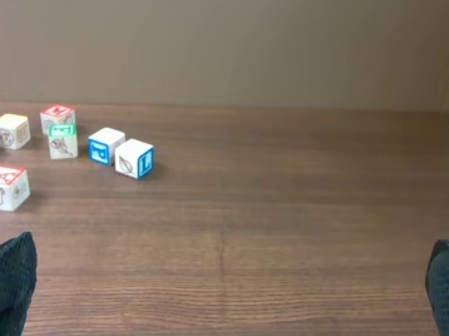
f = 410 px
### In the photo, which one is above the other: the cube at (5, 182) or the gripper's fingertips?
The cube at (5, 182)

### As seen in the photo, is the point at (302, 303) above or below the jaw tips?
Below

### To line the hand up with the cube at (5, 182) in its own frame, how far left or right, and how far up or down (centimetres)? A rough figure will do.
21 cm left, 14 cm down

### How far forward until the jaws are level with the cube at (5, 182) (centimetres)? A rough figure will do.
Around 24 cm

